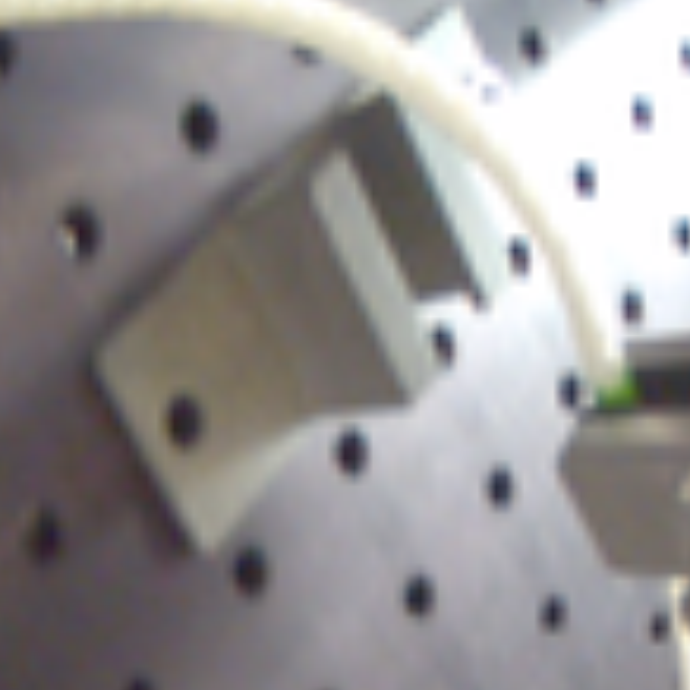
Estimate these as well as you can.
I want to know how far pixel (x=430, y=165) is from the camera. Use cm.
around 14.7 cm
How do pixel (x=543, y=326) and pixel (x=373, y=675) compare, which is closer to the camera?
pixel (x=373, y=675)
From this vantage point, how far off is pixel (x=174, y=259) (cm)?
around 15.4 cm
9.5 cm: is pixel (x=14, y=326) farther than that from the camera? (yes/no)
yes
